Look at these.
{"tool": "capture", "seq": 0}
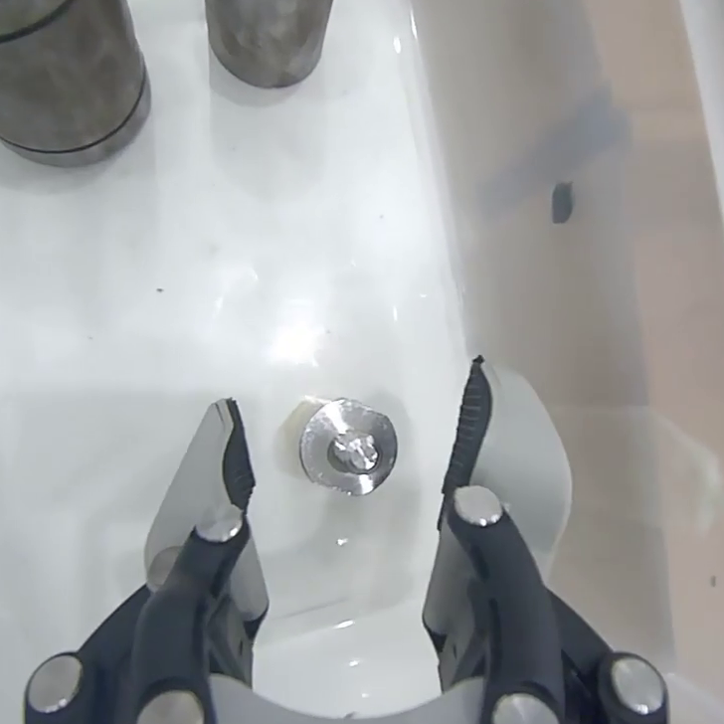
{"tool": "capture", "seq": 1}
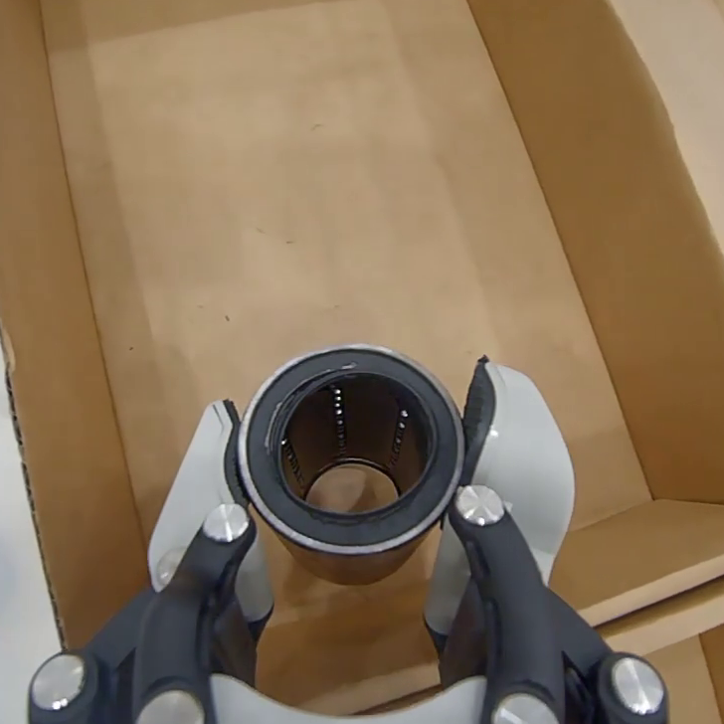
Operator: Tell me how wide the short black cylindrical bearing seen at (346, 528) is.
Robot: 0.048 m.
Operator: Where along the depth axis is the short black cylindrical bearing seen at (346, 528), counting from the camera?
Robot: 0.098 m.
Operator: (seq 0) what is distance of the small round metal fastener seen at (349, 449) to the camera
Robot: 0.118 m.
